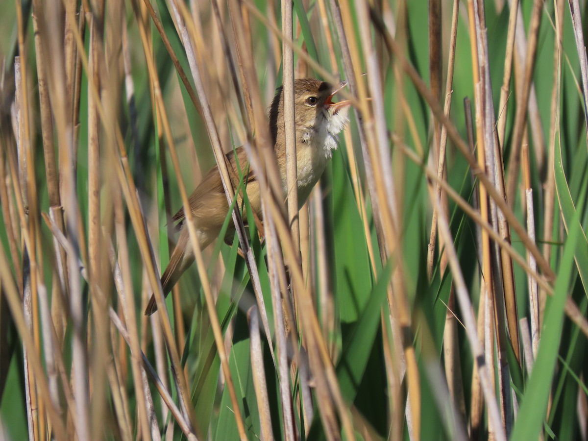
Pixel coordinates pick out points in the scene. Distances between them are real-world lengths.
Measured point to point, the spot at pixel column 354, row 348 and the spot at pixel column 494, row 350 are 4.9 cm apart.
The bird @ column 308, row 166 has a depth from the camera of 33.3 cm.
How much farther the spot at pixel column 460, row 377 is than the spot at pixel column 354, row 348 from the camera: 5.4 cm.
In the real scene, the spot at pixel column 460, row 377 and the bird @ column 308, row 166 are separated by 10.0 cm, point to point.
From the viewpoint of this photo, the spot at pixel column 494, row 350 is 25.7 cm away.
By my estimate, the spot at pixel column 352, row 279 is 27.1 cm from the camera.
